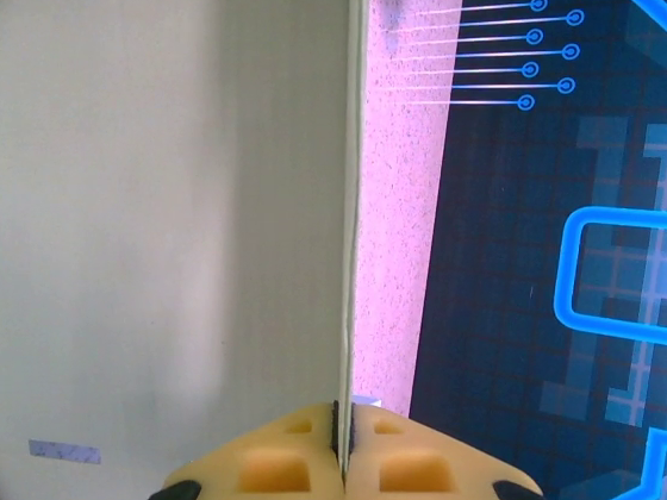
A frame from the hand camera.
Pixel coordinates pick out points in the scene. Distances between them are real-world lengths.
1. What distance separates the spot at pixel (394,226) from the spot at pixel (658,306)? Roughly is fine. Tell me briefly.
About 29 centimeters, straight-line.
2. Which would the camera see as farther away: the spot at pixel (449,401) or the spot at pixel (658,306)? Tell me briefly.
The spot at pixel (449,401) is deeper.
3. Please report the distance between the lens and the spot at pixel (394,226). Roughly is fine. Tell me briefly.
Estimated at 42 centimeters.
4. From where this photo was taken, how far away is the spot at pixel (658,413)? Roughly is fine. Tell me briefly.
Close to 46 centimeters.
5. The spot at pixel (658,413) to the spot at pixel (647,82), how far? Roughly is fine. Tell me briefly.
roughly 34 centimeters
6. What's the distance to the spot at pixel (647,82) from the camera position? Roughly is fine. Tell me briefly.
I'd estimate 47 centimeters.
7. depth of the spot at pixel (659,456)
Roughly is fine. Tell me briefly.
About 46 centimeters.
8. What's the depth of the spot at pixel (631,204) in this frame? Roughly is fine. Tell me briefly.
48 centimeters from the camera.
